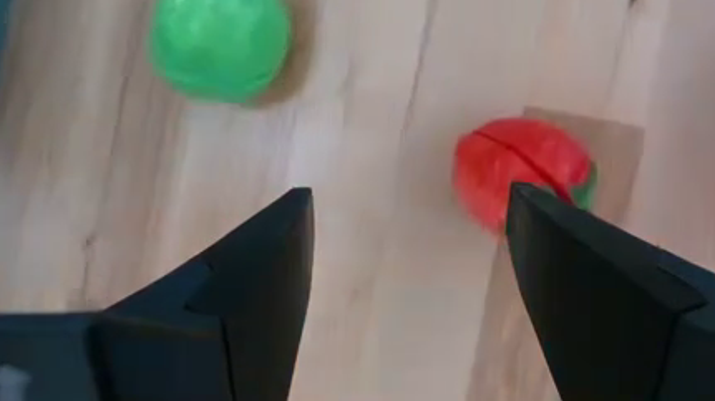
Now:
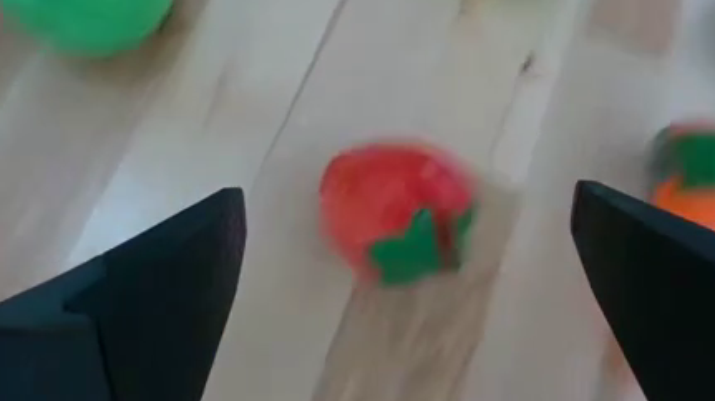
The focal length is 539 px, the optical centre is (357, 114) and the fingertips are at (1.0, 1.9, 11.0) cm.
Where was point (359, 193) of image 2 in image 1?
[486, 178]
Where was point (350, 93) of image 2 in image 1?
[463, 68]
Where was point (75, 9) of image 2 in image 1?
[221, 76]
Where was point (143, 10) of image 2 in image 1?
[268, 54]
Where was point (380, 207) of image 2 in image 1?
[507, 190]
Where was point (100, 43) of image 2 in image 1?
[246, 93]
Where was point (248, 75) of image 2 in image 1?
[369, 74]
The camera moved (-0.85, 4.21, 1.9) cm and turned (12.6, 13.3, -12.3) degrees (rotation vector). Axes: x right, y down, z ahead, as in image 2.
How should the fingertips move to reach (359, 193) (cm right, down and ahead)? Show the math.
Same point in image 1: (486, 178)
Lens distortion: small
With the camera's turn undone = (486, 178) rotated by (-12.6, -13.3, 12.3) degrees = (332, 314)
Parallax in y = 314 - 193 = 121 px
Pixels from centre = 314 - 114 = 200 px
Depth = (focal length * move down - pixels from centre * move ahead) / parallax = (539 * 4.21 - 200 * 1.9) / 121 = (2269.19 - 380) / 121 = 1889.19 / 121 = 15.6 cm
Right of the camera = (x - centre x) * depth / focal length = (359 - 357) * 15.6 / 539 = 0.1 cm
Down from the camera = (y - centre y) * depth / focal length = (193 - 114) * 15.6 / 539 = 2.3 cm
From the fingertips = (right, down, depth) - fingertips = (0.1, 2.3, 15.6) - (1.0, 1.9, 11.0) = (-0.9, 0.4, 4.6) cm
Would closing now pinch that exact spot? no
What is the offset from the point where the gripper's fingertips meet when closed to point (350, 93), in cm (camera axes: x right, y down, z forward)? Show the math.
Same point in image 1: (463, 68)
Lens distortion: small
With the camera's turn undone = (463, 68) rotated by (-12.6, -13.3, 12.3) degrees = (332, 197)
Parallax in y = 197 - 93 = 104 px
Pixels from centre = 197 - 114 = 83 px
Depth = (focal length * move down - pixels from centre * move ahead) / parallax = (539 * 4.21 - 83 * 1.9) / 104 = (2269.19 - 157.7) / 104 = 2111.49 / 104 = 20.3 cm
Right of the camera = (x - centre x) * depth / focal length = (350 - 357) * 20.3 / 539 = -0.3 cm
Down from the camera = (y - centre y) * depth / focal length = (93 - 114) * 20.3 / 539 = -0.8 cm
From the fingertips = (right, down, depth) - fingertips = (-0.3, -0.8, 20.3) - (1.0, 1.9, 11.0) = (-1.3, -2.7, 9.3) cm
Would closing now pinch that exact spot? no
